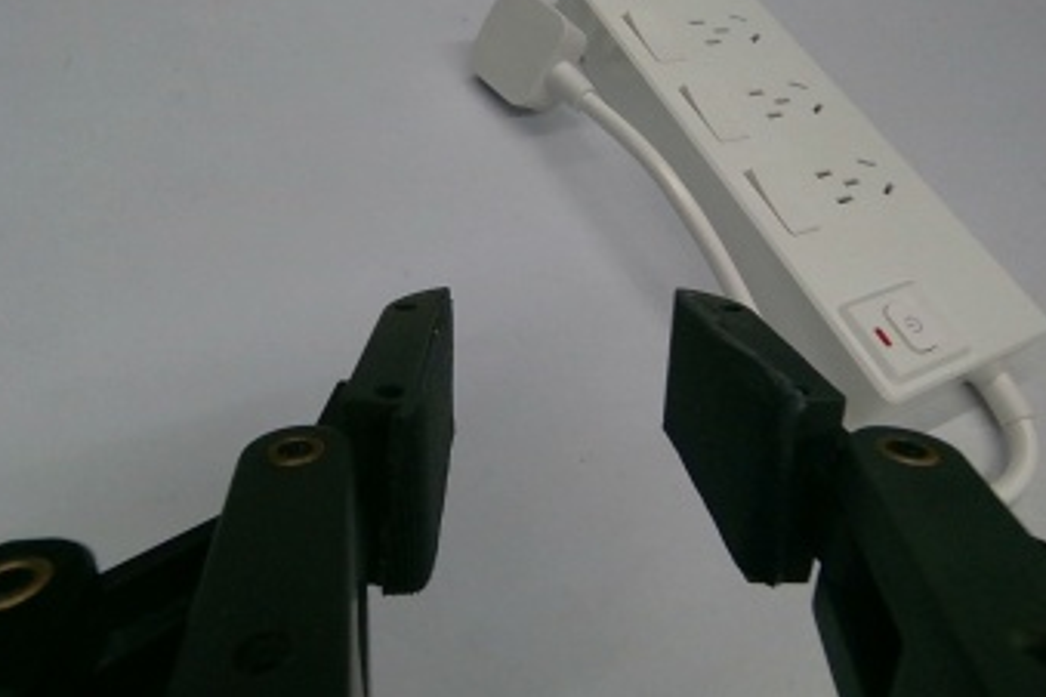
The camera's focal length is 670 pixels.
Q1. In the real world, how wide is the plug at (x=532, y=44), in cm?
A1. 3.6 centimeters

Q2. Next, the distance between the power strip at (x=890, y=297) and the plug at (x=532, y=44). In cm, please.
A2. 15.2 centimeters

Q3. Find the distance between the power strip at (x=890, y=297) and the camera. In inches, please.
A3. 8.4 inches

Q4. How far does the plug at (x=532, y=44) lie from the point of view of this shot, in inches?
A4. 9.7 inches

